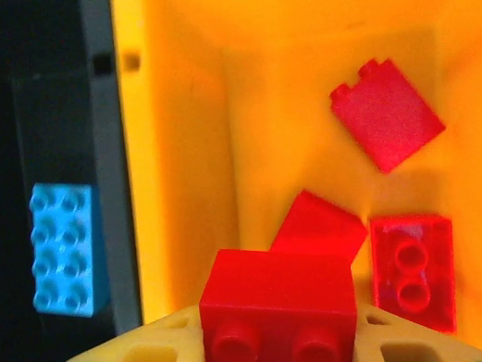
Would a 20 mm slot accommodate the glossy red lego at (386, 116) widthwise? Nope.
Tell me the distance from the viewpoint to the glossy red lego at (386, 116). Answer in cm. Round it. 15 cm.
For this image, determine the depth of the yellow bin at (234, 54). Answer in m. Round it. 0.17 m.
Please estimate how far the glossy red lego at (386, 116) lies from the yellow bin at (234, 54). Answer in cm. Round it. 8 cm.
